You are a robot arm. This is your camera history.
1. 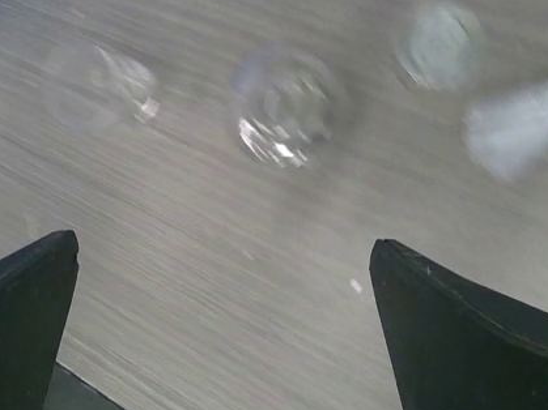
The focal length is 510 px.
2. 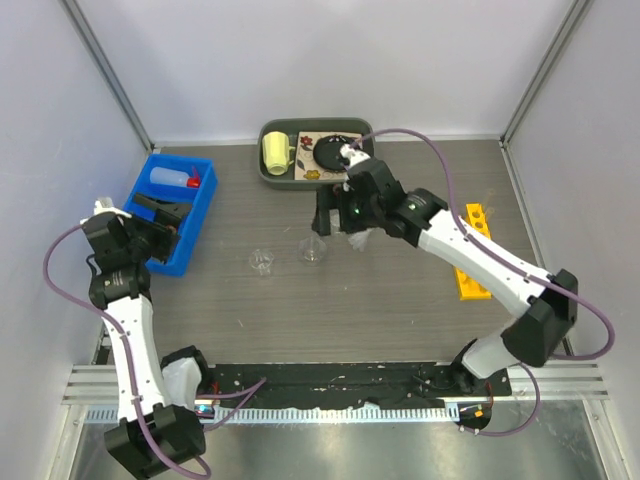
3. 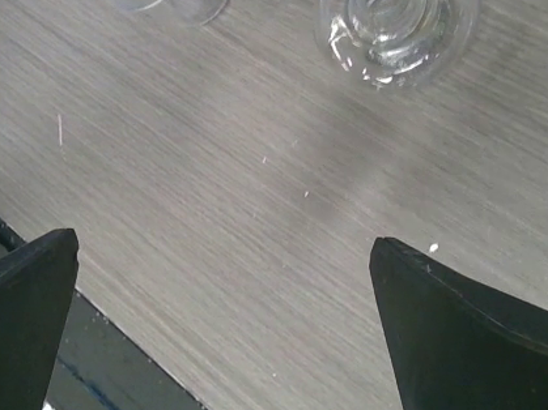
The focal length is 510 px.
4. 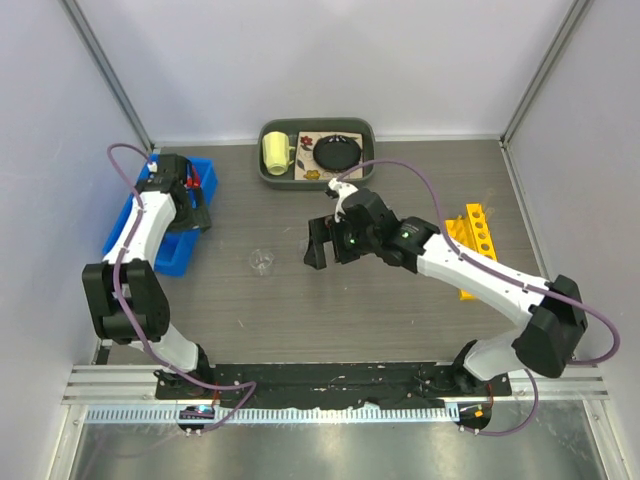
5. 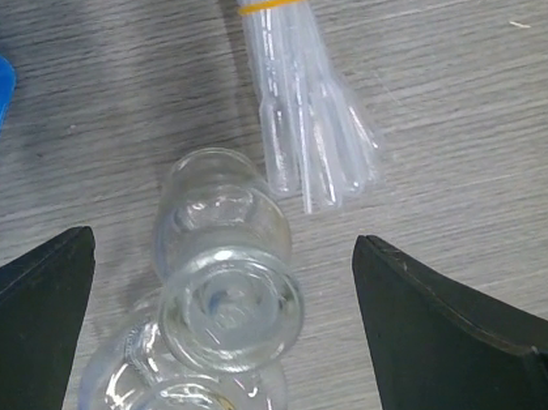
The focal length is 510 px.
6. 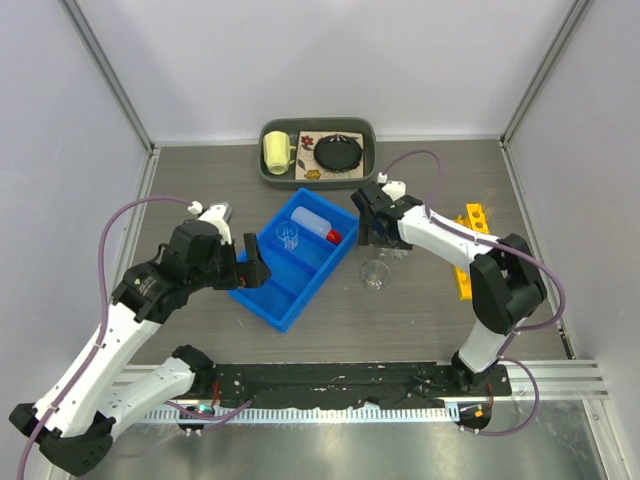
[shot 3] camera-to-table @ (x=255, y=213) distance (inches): 13.2
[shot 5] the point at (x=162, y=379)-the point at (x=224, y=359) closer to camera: point at (x=224, y=359)
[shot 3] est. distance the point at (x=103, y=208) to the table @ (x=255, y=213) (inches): 4.8
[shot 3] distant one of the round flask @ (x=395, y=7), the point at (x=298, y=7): point at (x=298, y=7)
